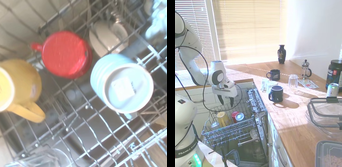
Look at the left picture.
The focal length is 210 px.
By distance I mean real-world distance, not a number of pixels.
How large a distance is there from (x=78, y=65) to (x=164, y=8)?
0.555 feet

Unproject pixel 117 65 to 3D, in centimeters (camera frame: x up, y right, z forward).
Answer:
(2.5, 4.9, 29.8)

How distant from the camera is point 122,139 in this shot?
0.417m

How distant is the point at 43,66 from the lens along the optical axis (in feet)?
1.473

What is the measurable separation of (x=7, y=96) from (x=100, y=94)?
5.87 inches

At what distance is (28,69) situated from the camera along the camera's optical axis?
0.400 meters

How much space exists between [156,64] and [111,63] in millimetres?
143

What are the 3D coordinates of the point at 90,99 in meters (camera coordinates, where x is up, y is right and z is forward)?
(-0.032, 0.013, 0.410)

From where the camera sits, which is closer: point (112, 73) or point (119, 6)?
point (112, 73)

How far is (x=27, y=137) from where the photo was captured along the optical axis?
1.444 ft

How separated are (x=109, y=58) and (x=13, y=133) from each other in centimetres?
26.3

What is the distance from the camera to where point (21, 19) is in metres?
0.386

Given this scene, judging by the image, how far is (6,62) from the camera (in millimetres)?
368

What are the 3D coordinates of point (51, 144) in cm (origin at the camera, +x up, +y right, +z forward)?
(-12.6, -6.5, 42.9)

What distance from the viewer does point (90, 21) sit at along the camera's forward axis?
447 millimetres

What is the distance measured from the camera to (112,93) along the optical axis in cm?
30.3

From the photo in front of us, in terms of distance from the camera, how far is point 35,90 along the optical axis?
15.98 inches

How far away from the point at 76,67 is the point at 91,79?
3.4cm

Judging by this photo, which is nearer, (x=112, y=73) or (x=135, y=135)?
(x=112, y=73)

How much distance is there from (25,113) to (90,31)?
21.6 centimetres
